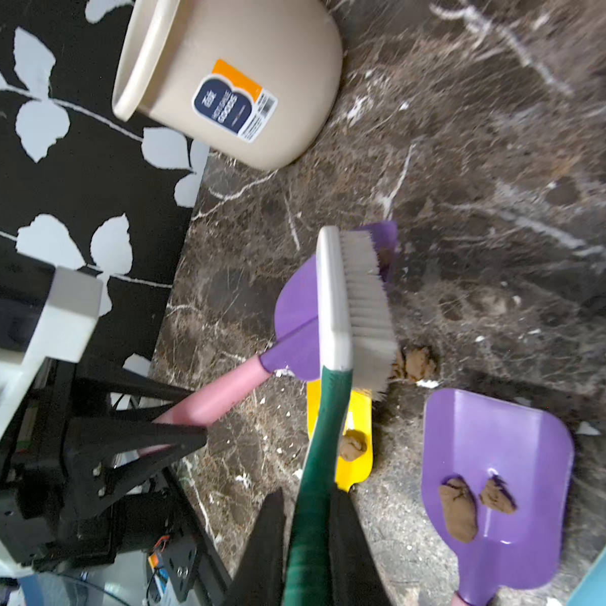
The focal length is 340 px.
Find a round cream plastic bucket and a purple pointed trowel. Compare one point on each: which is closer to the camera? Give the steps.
Round cream plastic bucket: pixel (228, 68), depth ≈ 29.0 cm
Purple pointed trowel: pixel (487, 436), depth ≈ 18.2 cm
Comparison: 18.2 < 29.0
Answer: purple pointed trowel
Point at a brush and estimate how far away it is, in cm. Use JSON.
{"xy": [356, 337], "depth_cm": 12.3}
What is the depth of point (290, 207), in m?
0.397
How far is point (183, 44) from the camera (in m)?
0.266
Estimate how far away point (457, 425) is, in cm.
19.4
